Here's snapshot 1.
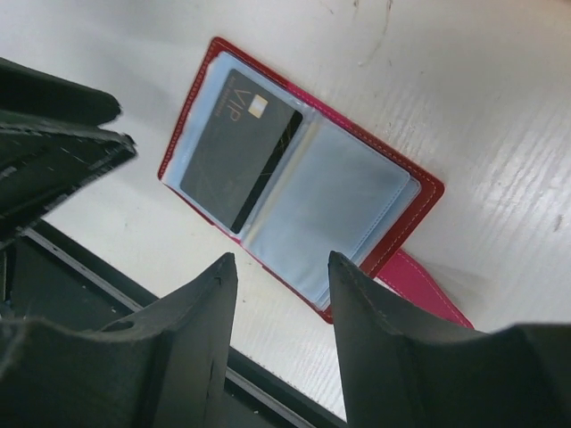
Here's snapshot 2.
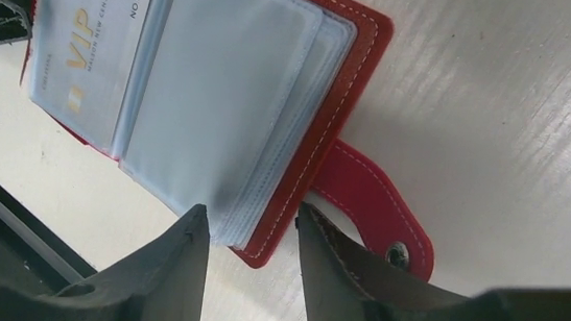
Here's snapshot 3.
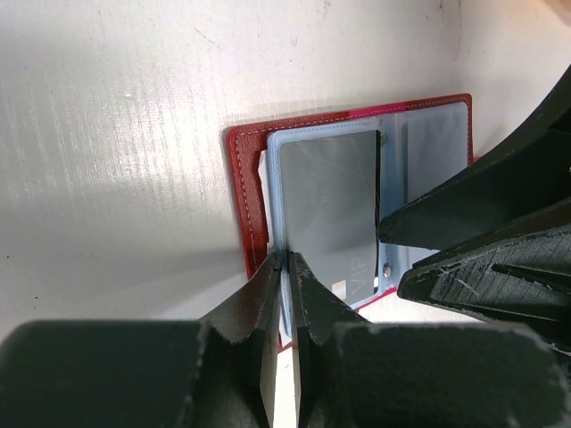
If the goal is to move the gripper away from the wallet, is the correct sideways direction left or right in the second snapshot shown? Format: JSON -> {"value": "right"}
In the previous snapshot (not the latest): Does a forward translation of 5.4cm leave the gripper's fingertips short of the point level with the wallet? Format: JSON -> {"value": false}
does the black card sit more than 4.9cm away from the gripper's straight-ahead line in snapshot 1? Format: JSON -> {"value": false}
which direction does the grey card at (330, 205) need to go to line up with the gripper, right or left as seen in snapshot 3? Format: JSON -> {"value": "left"}
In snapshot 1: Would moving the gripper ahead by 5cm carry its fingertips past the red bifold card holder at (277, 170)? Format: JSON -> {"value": false}
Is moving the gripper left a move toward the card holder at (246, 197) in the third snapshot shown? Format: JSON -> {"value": true}
